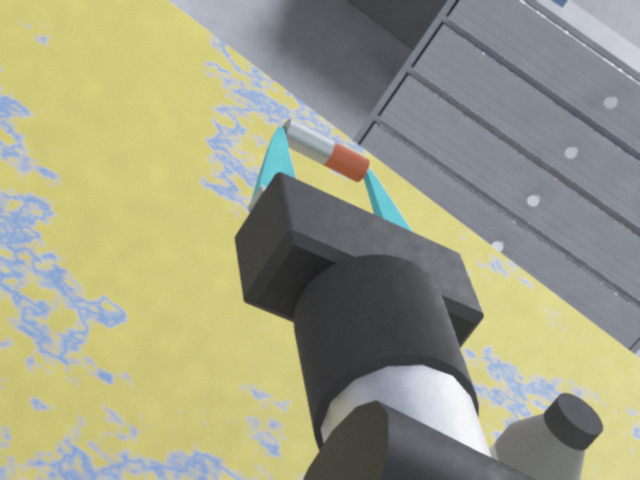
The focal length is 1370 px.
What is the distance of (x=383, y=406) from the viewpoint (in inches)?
18.83

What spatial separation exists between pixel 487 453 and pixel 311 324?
0.330 feet

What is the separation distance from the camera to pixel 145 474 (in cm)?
68.5

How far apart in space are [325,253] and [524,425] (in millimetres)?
211

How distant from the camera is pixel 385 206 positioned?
27.97 inches

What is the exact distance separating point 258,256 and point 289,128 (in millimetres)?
132

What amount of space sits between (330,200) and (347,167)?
10.3cm

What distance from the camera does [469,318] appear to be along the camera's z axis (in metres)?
0.619

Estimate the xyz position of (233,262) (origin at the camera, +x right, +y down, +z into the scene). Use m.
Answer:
(-0.056, 0.015, 0.883)

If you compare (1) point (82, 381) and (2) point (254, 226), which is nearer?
(2) point (254, 226)

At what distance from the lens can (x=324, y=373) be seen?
1.786 ft

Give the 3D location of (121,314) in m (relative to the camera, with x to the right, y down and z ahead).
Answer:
(-0.113, 0.042, 0.776)

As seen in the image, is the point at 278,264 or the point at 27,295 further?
the point at 27,295

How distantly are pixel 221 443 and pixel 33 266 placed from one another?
14.6 centimetres

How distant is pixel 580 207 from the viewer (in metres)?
2.801

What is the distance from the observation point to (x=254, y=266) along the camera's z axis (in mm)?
604

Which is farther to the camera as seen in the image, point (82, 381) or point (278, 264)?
point (82, 381)

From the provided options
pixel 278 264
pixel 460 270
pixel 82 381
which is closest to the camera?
pixel 278 264

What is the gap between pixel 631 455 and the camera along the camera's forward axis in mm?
970

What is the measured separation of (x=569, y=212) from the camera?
281.1 centimetres

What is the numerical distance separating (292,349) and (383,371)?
0.317 m

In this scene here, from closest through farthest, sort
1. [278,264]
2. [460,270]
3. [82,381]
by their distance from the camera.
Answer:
1. [278,264]
2. [460,270]
3. [82,381]

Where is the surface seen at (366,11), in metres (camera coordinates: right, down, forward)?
(0.140, -0.688, 4.123)
